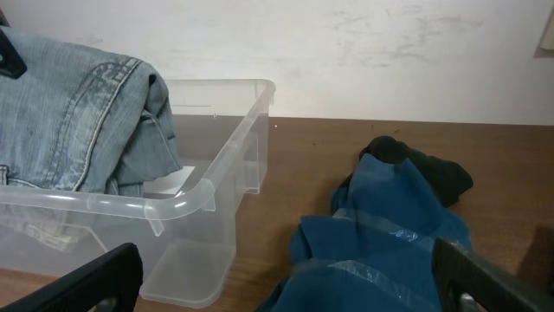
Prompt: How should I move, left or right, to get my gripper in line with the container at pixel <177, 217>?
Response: Left

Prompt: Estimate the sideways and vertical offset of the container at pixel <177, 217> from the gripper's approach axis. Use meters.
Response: 0.062 m to the left, 0.039 m down

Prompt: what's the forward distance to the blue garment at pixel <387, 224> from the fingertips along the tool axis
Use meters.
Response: 0.126 m

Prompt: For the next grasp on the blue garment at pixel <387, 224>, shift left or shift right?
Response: Right

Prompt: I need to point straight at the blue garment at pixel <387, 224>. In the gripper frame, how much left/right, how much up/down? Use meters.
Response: 0.097 m to the right, 0.085 m down

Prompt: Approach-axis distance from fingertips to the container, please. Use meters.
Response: 0.073 m

